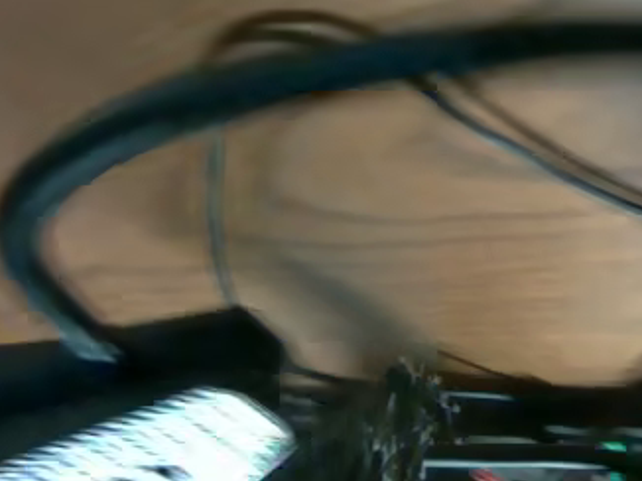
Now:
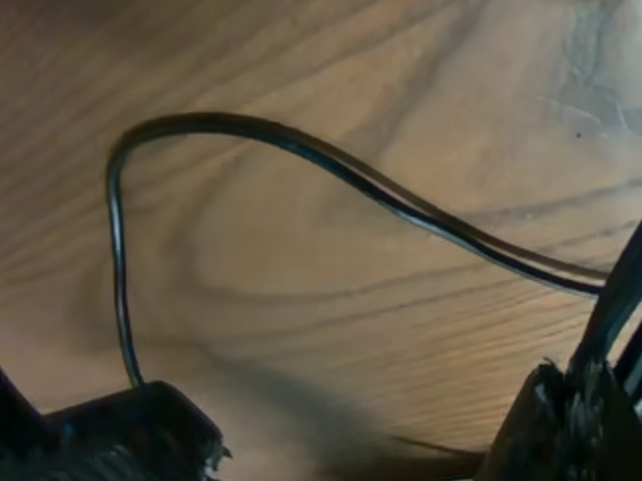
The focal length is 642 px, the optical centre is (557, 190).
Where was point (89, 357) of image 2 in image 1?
[164, 241]
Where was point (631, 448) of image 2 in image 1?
on the gripper
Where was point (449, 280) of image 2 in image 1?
[506, 224]
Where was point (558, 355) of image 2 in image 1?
[596, 305]
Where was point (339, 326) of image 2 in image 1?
[397, 248]
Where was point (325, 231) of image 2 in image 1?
[397, 164]
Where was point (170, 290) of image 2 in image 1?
[246, 194]
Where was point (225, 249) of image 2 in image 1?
[302, 166]
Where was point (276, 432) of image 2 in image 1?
[325, 330]
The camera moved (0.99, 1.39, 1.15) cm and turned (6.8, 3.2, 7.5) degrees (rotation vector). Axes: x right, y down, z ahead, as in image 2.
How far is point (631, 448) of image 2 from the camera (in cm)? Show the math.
In image 1: it moves with the camera, so can't triangulate
Estimated depth ≈ 6.7 cm
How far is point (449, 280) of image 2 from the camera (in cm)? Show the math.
In image 1: (506, 224)
Lens distortion: small
Corrected for the turn = (506, 224) rotated by (-6.8, -3.2, -7.5) degrees = (479, 310)
Parallax in x = 479 − 449 = 30 px
Pixels from centre = 479 − 557 = -78 px
Depth = (focal length × move right − pixels from centre × move ahead) / parallax = (642 × 0.99 − (-78) × 1.15) / 30 = (635.58 − (-89.7)) / 30 = 725.28 / 30 = 24.2 cm
